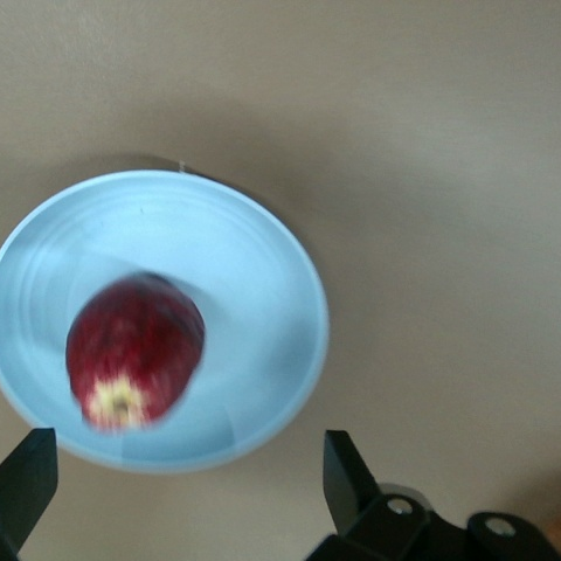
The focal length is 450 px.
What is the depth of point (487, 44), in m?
0.235
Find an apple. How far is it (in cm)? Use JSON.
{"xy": [134, 352], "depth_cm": 21.5}
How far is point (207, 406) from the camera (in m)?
0.310
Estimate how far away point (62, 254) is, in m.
0.262
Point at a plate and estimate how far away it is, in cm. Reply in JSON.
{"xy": [250, 269], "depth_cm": 27.3}
